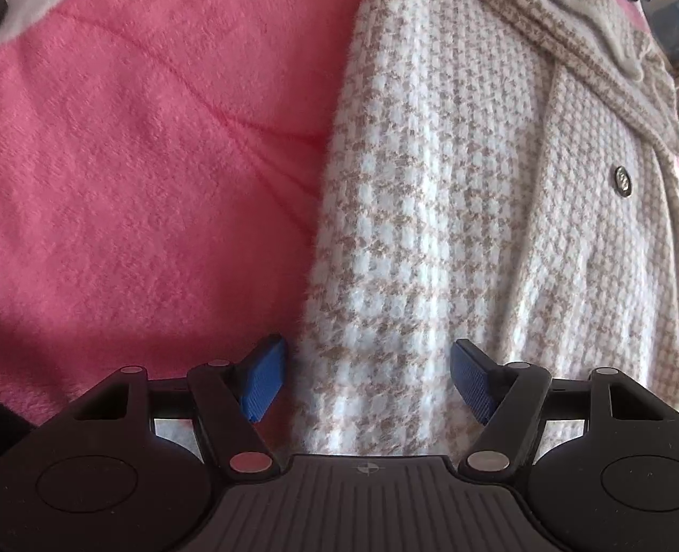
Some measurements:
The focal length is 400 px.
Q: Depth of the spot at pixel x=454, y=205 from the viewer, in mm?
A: Looks like 199 millimeters.
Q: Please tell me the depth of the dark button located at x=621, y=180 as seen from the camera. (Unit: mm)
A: The depth is 269 millimeters.
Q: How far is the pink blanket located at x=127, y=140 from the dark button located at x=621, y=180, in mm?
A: Best guess: 346 millimeters.
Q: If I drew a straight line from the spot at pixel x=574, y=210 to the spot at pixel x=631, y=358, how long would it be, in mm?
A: It comes to 122 millimeters.
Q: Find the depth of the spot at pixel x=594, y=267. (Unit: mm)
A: Maybe 239 millimeters.
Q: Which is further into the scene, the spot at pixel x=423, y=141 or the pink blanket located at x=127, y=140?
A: Farther: the spot at pixel x=423, y=141
